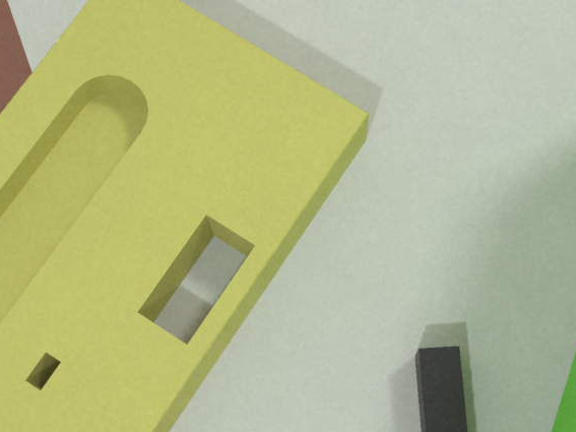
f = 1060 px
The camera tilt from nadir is 17 degrees.
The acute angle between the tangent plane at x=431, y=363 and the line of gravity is 90 degrees.
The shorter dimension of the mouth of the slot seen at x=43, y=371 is 0.6 centimeters.
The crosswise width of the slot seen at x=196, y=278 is 1.9 centimeters.
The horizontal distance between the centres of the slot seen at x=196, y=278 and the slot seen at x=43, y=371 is 5.6 centimeters.
